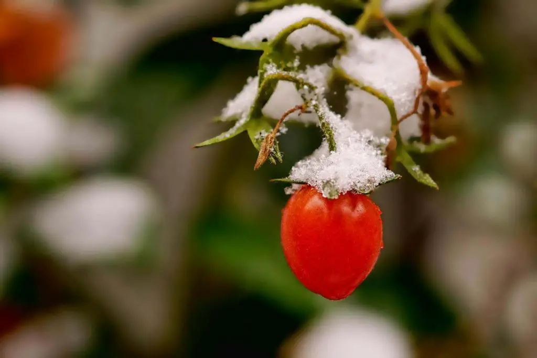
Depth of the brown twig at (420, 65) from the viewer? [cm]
18.1
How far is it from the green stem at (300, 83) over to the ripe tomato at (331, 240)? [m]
0.037
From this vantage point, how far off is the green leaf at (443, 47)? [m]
0.224
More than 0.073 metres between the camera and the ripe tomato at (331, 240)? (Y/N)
Y.
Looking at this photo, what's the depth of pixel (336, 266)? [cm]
17.2
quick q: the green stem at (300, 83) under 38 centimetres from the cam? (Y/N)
Y.
